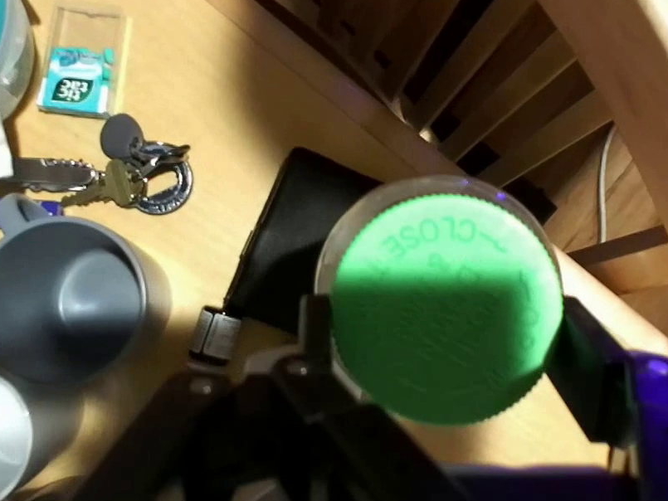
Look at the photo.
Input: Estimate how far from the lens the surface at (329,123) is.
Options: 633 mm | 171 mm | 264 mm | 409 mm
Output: 409 mm
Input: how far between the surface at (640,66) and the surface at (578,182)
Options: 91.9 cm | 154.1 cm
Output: 91.9 cm
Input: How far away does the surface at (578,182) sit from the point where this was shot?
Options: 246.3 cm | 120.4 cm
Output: 120.4 cm
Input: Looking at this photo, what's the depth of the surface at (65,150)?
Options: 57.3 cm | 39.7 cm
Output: 39.7 cm
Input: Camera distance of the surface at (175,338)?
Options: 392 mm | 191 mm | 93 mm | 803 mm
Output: 392 mm
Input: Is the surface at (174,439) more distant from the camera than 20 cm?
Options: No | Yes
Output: No
